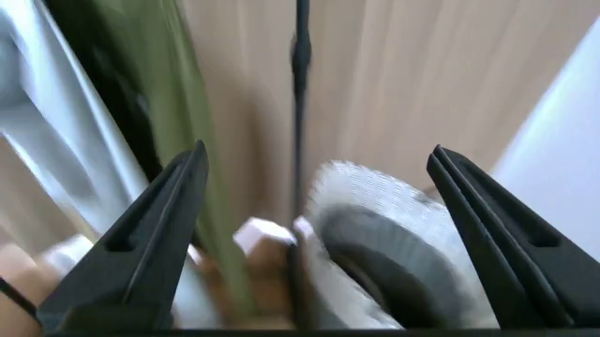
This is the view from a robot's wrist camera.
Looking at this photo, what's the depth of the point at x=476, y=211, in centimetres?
The camera is separated from the point at x=476, y=211 by 13.4 centimetres.
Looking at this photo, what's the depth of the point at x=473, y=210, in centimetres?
The camera is separated from the point at x=473, y=210 by 13.7 centimetres.
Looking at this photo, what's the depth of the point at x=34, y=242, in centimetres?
The camera is separated from the point at x=34, y=242 by 98.3 centimetres.
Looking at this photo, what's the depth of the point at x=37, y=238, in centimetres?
The camera is separated from the point at x=37, y=238 by 97.2 centimetres.
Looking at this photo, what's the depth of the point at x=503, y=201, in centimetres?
The camera is separated from the point at x=503, y=201 by 12.8 centimetres.
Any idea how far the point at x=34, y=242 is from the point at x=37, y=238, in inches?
The 3D distance between the point at x=34, y=242 and the point at x=37, y=238 comes to 1.2 inches.
